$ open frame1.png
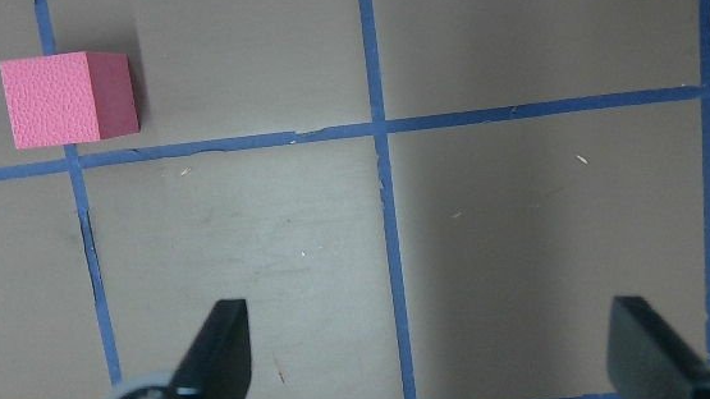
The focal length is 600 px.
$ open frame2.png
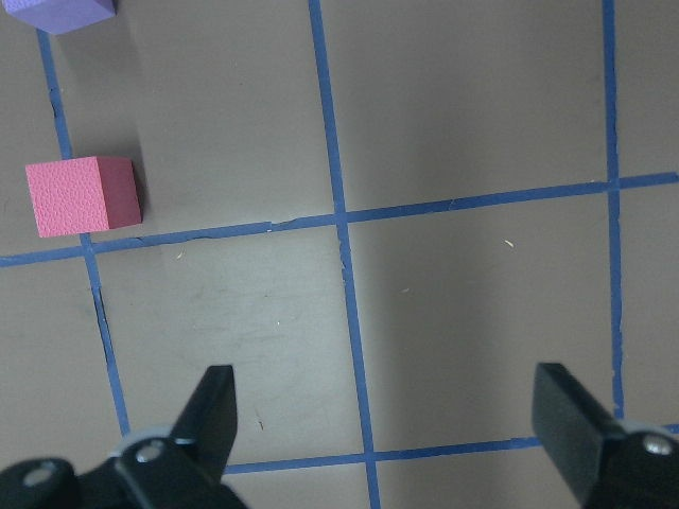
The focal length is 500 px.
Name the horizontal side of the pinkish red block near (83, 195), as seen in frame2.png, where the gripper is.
right
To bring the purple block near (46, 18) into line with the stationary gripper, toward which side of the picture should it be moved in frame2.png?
right
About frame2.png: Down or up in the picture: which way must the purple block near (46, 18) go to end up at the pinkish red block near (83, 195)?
down
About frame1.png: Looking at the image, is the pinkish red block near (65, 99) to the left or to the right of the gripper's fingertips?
left
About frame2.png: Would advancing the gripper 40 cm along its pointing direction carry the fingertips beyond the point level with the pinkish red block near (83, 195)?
Yes
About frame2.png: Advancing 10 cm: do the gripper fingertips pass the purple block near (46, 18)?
No
